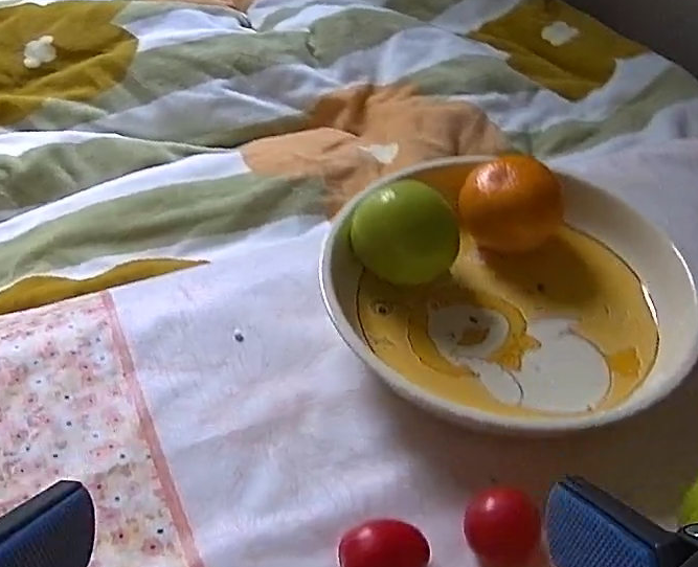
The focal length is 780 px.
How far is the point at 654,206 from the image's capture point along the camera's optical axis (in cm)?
48.6

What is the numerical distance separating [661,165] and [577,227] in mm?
125

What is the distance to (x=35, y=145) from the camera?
2.687ft

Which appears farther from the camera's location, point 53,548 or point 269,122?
point 269,122

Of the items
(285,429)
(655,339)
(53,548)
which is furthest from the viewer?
(655,339)

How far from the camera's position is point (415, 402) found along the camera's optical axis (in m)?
0.33

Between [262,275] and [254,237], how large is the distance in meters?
0.30

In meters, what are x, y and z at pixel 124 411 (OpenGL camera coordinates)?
(-0.108, -0.061, -0.362)

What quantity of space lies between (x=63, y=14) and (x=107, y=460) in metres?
0.81

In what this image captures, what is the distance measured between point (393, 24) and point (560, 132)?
261mm

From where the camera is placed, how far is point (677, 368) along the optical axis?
1.110 ft

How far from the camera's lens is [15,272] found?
707 mm

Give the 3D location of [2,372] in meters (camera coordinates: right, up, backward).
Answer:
(-0.179, -0.045, -0.374)

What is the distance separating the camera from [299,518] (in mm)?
321

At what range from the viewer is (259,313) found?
411 millimetres

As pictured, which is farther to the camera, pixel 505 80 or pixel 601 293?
pixel 505 80

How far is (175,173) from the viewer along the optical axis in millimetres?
776

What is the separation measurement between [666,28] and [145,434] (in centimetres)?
115.4

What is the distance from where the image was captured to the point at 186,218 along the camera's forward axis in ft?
2.41

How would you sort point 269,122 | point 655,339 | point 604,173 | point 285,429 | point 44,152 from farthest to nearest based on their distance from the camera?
1. point 269,122
2. point 44,152
3. point 604,173
4. point 655,339
5. point 285,429

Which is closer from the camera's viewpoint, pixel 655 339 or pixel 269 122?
pixel 655 339

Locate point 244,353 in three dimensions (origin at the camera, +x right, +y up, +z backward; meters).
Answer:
(-0.053, -0.035, -0.390)

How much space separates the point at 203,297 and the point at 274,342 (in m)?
0.05
